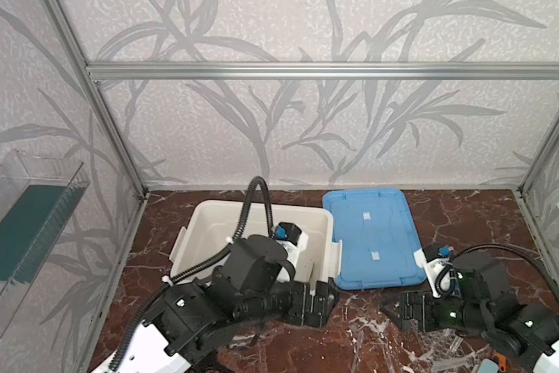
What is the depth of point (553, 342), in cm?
51.6
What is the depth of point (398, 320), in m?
0.687
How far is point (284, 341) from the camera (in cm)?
93.5
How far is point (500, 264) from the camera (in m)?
0.573
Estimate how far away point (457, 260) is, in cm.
61.9
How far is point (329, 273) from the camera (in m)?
0.852
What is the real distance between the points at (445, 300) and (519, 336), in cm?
15.6
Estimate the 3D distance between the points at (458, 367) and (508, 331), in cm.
39.2
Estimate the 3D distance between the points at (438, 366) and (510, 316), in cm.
36.2
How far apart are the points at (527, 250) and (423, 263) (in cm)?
54.9
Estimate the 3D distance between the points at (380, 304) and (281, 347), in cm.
30.1
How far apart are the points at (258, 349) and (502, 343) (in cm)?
55.1
